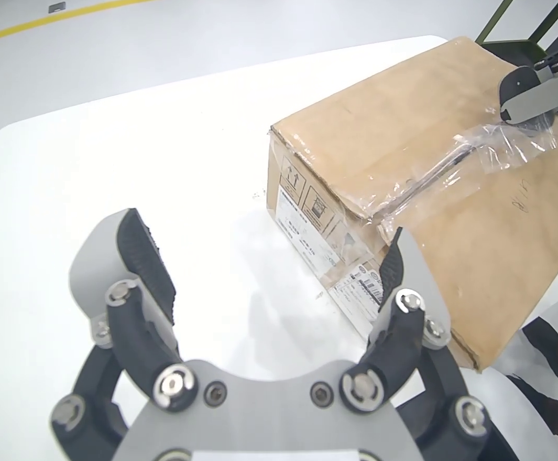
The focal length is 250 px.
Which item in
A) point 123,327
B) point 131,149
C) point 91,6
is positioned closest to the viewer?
point 123,327

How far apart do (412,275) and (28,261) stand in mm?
438

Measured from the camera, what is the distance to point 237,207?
0.37 meters

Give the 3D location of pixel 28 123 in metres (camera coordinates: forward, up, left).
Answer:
(0.385, 0.184, 0.436)

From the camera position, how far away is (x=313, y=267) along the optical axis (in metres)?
0.33

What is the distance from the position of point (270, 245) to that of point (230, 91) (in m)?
0.31

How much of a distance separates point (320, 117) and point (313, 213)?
0.09 metres

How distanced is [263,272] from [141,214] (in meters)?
0.19

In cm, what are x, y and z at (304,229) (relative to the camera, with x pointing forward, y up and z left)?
(28.1, 0.1, -2.9)

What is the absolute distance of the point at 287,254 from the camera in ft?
1.14

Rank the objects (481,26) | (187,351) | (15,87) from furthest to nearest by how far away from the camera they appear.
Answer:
(481,26)
(15,87)
(187,351)

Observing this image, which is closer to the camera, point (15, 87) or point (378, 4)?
point (15, 87)

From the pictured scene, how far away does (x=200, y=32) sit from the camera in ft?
4.71

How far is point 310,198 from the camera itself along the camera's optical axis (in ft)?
0.76

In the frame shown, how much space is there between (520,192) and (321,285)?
22.5 centimetres

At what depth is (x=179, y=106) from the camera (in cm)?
42.7

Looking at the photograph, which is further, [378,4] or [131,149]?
[378,4]

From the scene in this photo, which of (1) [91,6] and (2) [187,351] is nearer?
(2) [187,351]

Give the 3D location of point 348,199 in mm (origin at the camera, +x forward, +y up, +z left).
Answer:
(198, 24, -55)

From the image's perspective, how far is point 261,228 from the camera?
358 mm

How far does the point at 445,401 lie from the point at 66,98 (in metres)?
1.75

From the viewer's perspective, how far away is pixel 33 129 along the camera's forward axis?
15.02 inches

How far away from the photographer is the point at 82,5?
1.47 meters
